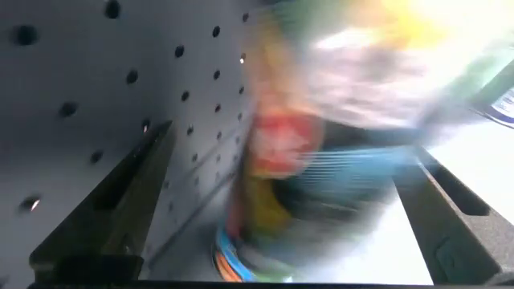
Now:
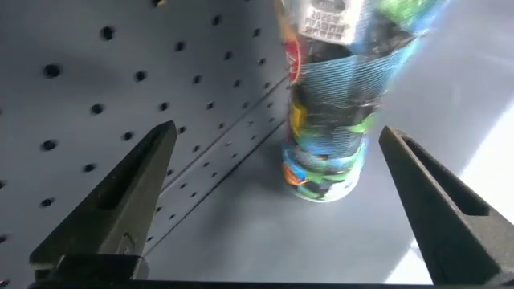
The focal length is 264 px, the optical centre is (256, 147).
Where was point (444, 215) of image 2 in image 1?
on the gripper
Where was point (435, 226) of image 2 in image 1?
on the gripper
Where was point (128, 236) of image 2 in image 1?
on the gripper
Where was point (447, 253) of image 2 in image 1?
on the gripper
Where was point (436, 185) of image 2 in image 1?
on the gripper
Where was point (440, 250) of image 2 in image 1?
on the gripper
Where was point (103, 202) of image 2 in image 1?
on the gripper
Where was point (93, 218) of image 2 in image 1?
on the gripper
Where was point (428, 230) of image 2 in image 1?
on the gripper
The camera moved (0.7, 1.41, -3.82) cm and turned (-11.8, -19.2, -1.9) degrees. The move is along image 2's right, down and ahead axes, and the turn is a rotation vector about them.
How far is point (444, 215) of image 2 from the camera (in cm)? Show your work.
In image 1: it moves with the camera, so can't triangulate
Estimated depth ≈ 8.1 cm
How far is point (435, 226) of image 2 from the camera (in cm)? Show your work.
In image 1: it moves with the camera, so can't triangulate
Estimated depth ≈ 8.5 cm
